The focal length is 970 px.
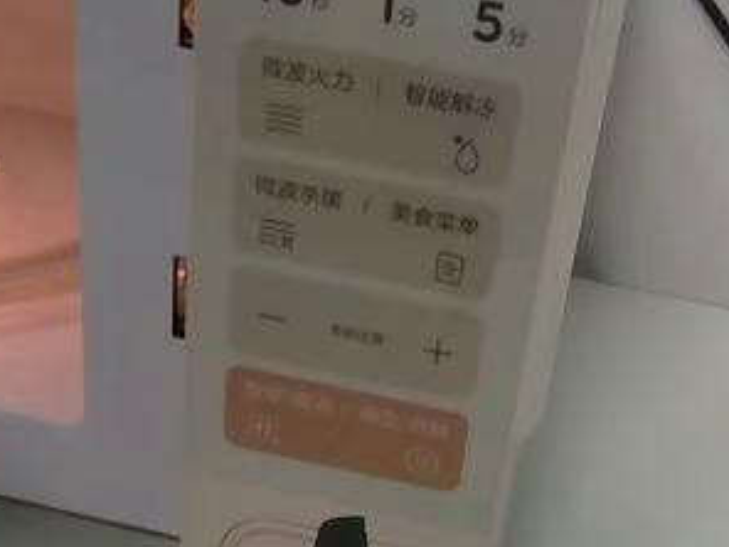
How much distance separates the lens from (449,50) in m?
0.195

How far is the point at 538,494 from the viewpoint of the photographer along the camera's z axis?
35.7 centimetres

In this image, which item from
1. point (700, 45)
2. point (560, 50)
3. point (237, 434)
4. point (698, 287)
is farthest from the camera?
point (698, 287)

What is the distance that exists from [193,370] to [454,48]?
0.105 meters

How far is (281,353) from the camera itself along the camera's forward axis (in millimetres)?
238

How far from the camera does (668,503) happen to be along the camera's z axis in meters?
0.354

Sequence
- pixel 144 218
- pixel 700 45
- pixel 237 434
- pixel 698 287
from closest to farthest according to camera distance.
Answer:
pixel 144 218 < pixel 237 434 < pixel 700 45 < pixel 698 287

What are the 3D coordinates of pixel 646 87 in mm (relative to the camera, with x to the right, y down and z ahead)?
(130, -86, 431)

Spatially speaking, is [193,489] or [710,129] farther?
[710,129]

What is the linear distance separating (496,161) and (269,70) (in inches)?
2.02

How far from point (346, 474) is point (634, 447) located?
17.4cm

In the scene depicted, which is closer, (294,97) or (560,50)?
(560,50)

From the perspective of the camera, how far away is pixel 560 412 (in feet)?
1.309

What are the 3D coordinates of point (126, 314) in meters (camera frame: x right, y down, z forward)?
(-0.056, 0.009, 0.246)

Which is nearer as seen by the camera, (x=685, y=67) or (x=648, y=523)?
(x=648, y=523)

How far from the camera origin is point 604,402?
1.335ft

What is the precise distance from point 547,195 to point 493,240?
1.6 centimetres

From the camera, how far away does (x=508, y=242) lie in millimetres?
209

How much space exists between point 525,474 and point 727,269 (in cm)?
16.9

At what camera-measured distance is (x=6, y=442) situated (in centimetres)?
29.4

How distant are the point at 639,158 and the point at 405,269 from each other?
0.872ft

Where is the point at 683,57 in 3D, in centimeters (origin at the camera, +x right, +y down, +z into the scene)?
(14.3, -9.7, 41.8)

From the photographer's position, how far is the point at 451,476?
0.241m
